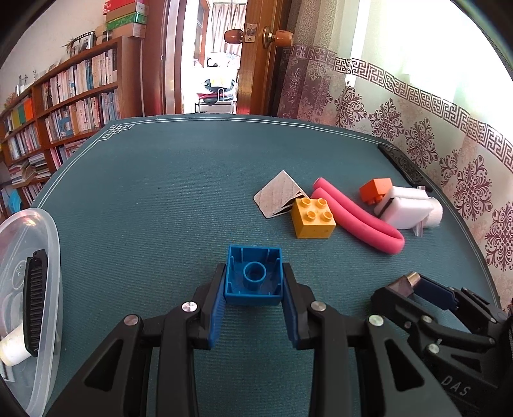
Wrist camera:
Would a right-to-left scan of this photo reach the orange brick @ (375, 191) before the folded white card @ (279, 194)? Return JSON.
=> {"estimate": "yes"}
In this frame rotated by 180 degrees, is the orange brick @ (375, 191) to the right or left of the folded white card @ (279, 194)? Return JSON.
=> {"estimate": "left"}
